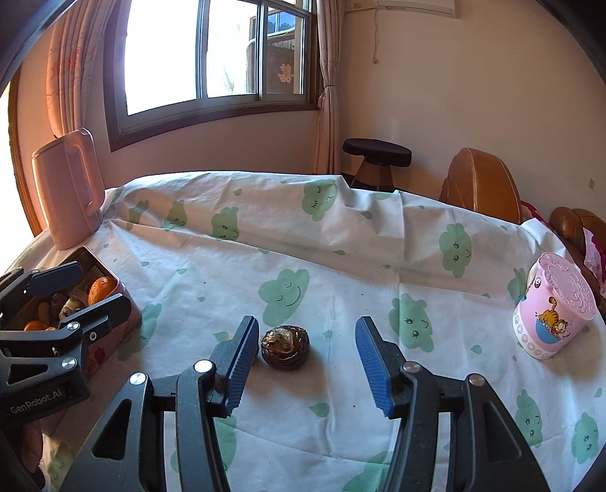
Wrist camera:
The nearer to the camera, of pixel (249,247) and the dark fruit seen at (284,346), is the dark fruit seen at (284,346).
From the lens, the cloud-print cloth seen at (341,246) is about 25.1 cm away.
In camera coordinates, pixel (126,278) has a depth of 22.5 cm.
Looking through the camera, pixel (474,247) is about 22.2 cm away.
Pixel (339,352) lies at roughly 17.0 cm from the camera.
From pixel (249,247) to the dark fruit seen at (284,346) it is 14.2 cm.
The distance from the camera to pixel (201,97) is 103.6 cm.
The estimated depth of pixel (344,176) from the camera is 224.3 cm.
